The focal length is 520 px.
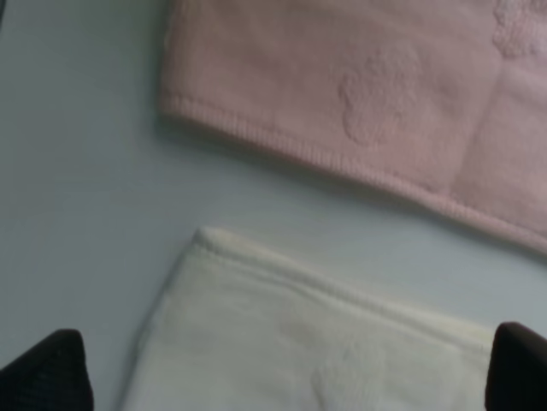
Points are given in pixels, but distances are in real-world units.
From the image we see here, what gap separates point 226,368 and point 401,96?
124 millimetres

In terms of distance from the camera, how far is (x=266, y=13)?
0.187 meters

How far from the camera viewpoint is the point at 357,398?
20.1cm

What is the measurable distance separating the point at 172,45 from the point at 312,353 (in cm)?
12.7

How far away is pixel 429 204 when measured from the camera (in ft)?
0.645

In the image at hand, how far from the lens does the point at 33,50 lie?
0.635ft

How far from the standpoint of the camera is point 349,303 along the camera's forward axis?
0.661 ft

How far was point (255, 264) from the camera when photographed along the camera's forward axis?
199 millimetres

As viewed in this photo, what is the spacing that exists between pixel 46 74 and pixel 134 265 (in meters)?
0.078

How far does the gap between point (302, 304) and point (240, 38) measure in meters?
0.102

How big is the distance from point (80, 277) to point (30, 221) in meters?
0.029

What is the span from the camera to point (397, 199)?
0.197m

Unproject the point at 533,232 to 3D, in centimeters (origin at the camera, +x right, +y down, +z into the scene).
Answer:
(9.6, 0.9, 19.6)

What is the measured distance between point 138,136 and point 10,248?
6.7 centimetres

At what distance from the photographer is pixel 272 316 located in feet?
0.666

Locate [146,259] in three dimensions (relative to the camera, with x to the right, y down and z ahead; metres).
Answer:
(-0.050, 0.020, 0.202)

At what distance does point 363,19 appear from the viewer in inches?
7.44

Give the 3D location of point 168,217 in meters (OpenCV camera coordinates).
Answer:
(-0.041, 0.004, 0.199)
